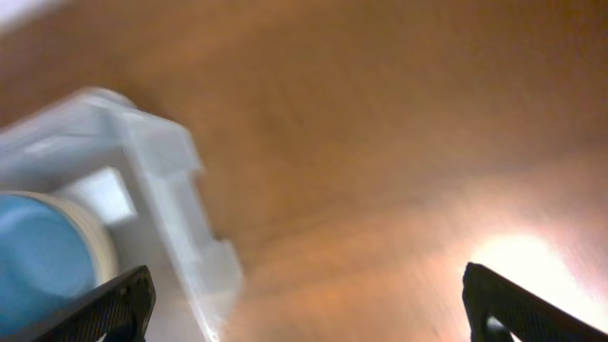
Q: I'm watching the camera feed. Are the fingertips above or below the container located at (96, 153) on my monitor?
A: In the photo, the fingertips are below the container located at (96, 153).
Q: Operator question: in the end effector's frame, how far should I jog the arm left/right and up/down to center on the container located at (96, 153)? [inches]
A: Go 11.3in left and 3.3in down.
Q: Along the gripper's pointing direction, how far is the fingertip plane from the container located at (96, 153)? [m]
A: That'd be 0.320m.
